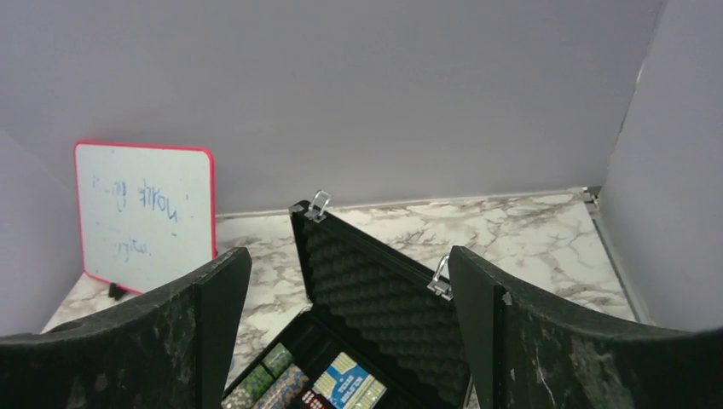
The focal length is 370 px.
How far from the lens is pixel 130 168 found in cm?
70.2

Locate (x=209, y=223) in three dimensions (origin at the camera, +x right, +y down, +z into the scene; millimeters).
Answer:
(-260, 28, 621)

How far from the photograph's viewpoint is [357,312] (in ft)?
1.806

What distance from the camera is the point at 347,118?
2.239 ft

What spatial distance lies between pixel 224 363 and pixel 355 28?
1.815 feet

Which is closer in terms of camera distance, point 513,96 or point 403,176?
point 513,96

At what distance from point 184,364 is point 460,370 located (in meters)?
0.404

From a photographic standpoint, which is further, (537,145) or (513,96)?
(537,145)

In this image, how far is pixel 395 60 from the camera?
1.959 feet

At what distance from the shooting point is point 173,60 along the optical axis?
0.631m

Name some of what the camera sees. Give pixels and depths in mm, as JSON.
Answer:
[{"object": "lid", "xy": [384, 290], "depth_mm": 465}]

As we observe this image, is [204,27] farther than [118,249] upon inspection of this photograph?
No

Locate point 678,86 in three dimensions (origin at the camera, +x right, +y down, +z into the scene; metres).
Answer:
(0.420, -0.161, 0.488)

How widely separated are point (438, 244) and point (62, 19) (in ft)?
2.463

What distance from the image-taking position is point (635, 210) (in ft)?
2.019

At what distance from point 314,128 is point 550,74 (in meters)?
0.416

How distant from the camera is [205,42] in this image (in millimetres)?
603

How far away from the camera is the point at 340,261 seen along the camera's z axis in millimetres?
512
